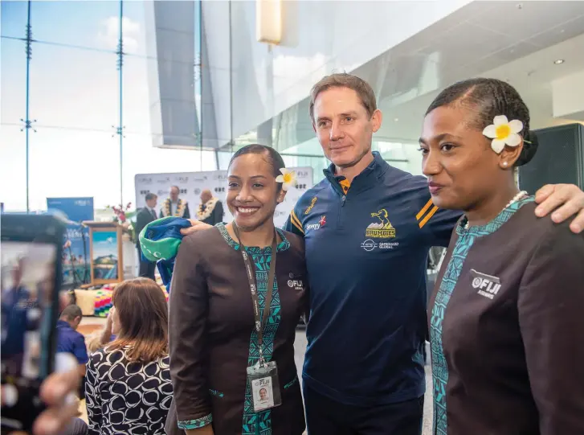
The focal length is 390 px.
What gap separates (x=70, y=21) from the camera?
332 inches

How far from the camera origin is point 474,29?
5.03 meters

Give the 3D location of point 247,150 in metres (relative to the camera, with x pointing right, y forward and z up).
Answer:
(-0.16, 1.43, 0.24)

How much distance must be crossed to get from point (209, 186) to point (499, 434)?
603 cm

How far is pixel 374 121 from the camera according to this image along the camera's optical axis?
160cm

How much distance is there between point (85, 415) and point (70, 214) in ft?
18.8

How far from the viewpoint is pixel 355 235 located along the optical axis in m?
1.45

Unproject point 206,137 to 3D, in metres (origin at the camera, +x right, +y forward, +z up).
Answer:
(-2.17, 9.96, 2.02)

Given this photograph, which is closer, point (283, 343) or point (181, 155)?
point (283, 343)

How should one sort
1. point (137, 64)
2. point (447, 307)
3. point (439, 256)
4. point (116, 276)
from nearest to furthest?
1. point (447, 307)
2. point (439, 256)
3. point (116, 276)
4. point (137, 64)

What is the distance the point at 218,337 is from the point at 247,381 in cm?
17

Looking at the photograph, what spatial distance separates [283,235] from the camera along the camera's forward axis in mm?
1560

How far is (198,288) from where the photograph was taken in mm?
1312

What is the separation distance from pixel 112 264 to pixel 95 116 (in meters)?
3.49

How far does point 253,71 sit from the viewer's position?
933 cm

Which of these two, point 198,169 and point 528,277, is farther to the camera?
point 198,169

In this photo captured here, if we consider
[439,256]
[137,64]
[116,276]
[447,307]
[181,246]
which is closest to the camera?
[447,307]

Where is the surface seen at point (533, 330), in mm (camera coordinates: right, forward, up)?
(466, 755, -218)

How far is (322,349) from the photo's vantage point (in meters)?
1.47

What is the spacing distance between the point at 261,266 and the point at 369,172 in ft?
1.84

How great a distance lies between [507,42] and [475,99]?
18.3 ft

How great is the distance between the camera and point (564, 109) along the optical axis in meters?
6.84

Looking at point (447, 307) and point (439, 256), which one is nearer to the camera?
point (447, 307)
